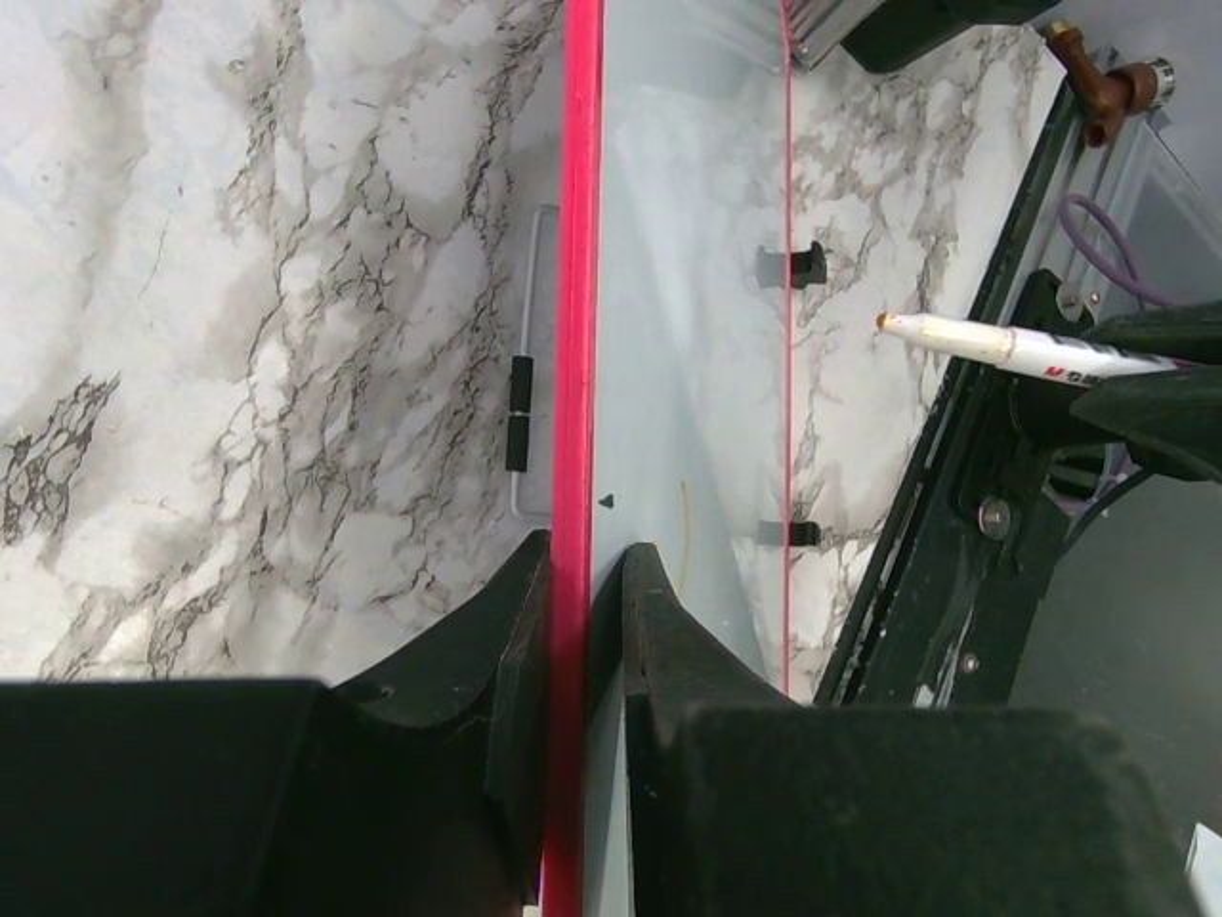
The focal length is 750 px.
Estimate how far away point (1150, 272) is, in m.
0.602
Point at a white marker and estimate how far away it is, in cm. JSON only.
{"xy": [1072, 362], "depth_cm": 17.1}
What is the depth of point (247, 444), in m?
0.306
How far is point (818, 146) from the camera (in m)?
0.455
